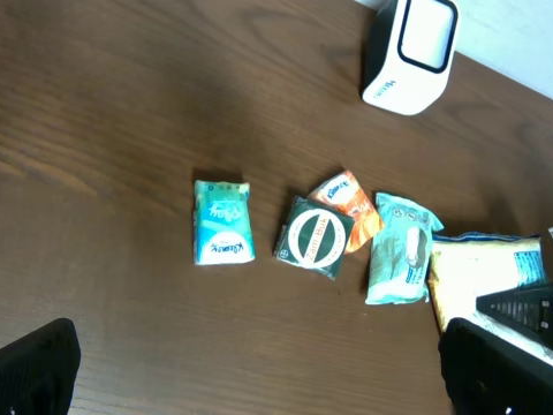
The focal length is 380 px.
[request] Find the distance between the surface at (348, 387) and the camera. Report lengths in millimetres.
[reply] The camera is 379 millimetres from the surface at (348, 387).
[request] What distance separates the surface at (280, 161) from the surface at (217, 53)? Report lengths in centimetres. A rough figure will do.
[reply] Somewhere around 14 centimetres.
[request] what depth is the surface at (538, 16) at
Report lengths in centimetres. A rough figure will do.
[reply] About 50 centimetres.
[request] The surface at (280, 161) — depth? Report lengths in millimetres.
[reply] I'd estimate 405 millimetres.
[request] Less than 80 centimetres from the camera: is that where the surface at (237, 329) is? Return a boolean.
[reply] True
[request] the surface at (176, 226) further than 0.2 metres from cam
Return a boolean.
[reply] True
